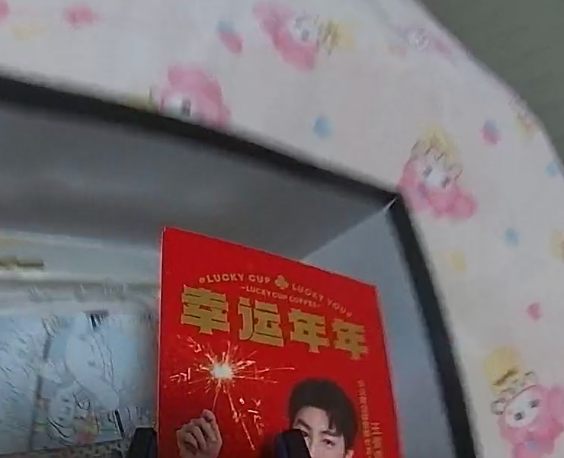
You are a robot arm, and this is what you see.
distance camera the point at [207, 211]
Use a full sentence. -> Along the camera's viewing axis, the point at [207, 211] is 24.9 cm out.
what is distance of the point at [133, 15] to the camera
Use a full sentence. -> Along the camera's viewing axis, the point at [133, 15] is 32.5 cm out.
From where this photo was taken, how far away is the point at [375, 262]? Use a full sentence. -> Seen from the camera, the point at [375, 262] lies at a depth of 29.6 cm.
What's the distance between the point at [133, 15] and the point at [72, 172]? Use a full sentence. -> As the crow flies, the point at [133, 15] to the point at [72, 172] is 19.6 cm.
Say how much deeper the point at [20, 214] sits than the point at [80, 110]. Use a full sentence. -> Subtracting the depth of the point at [80, 110] from that of the point at [20, 214] gives 3.9 cm.
Tell me the distance from the camera to the point at [116, 344]. Use a full sentence. -> Judging by eye, the point at [116, 344] is 17.4 cm from the camera.
What's the camera's distance to the point at [72, 172]? Use a full sentence. -> The camera is separated from the point at [72, 172] by 19.1 cm.
